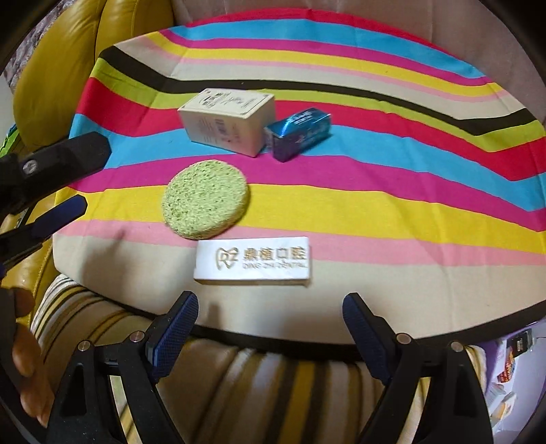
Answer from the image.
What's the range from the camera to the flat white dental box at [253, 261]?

0.138 m.

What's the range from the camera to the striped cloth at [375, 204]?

0.168 m.

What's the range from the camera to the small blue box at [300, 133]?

0.181 m.

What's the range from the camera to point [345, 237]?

0.157 m.

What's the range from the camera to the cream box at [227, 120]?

0.170 m.

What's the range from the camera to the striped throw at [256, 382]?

0.100 m.

